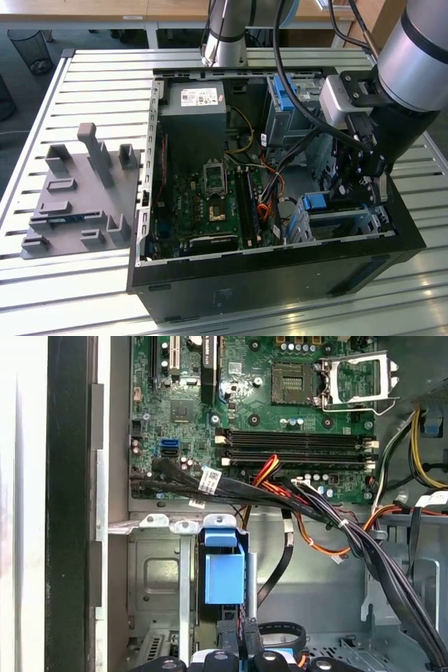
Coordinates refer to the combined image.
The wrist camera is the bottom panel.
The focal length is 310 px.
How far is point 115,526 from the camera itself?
18.7 centimetres

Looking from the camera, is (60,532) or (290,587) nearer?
(60,532)

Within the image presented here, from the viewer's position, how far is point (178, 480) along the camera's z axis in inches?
9.65

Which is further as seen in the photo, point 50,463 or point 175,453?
point 175,453

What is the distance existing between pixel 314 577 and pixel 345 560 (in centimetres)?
3.9

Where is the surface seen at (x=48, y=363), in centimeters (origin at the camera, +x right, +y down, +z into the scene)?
(-8.1, -6.5, 14.1)

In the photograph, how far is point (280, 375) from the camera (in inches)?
12.21

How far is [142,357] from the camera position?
0.300m

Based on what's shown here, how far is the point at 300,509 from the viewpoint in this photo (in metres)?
0.252

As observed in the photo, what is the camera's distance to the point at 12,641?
302 mm

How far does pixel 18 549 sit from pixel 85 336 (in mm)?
245

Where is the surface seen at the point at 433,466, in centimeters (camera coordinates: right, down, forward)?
(22.4, -3.9, 33.4)

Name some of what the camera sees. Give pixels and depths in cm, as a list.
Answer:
- bright blue carrier (226,569): 16.4 cm
- green motherboard (267,395): 31.0 cm

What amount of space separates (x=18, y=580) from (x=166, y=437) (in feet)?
0.669

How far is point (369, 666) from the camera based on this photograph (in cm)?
27.3

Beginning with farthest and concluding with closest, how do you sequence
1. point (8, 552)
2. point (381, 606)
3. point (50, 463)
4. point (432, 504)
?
point (8, 552)
point (381, 606)
point (432, 504)
point (50, 463)

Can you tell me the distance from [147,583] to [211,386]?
0.196 meters

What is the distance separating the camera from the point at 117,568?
268mm
